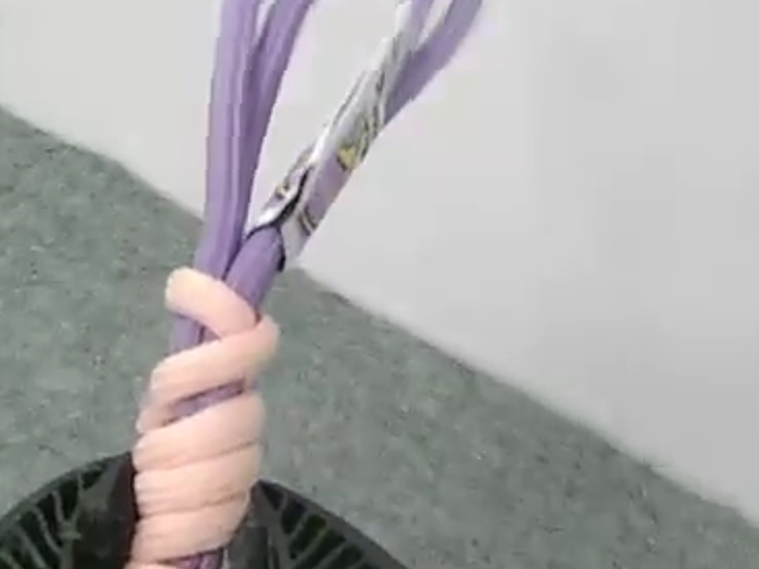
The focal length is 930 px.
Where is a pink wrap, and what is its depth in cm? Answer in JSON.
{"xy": [195, 468], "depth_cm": 11.2}
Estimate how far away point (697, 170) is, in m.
0.30
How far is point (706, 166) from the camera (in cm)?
30.1
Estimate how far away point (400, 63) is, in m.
0.13
